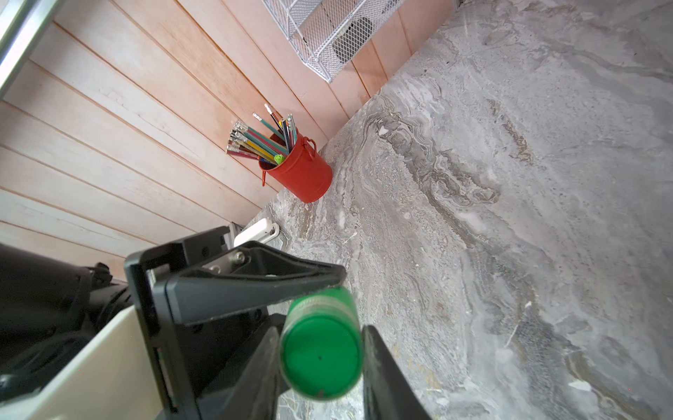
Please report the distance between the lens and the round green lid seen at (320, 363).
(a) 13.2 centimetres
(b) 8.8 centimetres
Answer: b
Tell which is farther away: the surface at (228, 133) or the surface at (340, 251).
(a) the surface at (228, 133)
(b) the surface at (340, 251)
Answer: a
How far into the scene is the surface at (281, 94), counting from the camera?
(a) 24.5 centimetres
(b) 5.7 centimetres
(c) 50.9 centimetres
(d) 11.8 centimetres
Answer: c
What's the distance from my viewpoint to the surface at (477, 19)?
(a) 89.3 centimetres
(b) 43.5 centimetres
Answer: b
